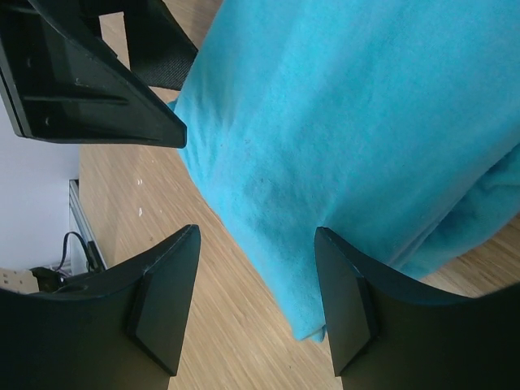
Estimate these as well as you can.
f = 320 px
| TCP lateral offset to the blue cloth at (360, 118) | 2 inches to the right. |
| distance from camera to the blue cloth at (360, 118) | 5 inches. |
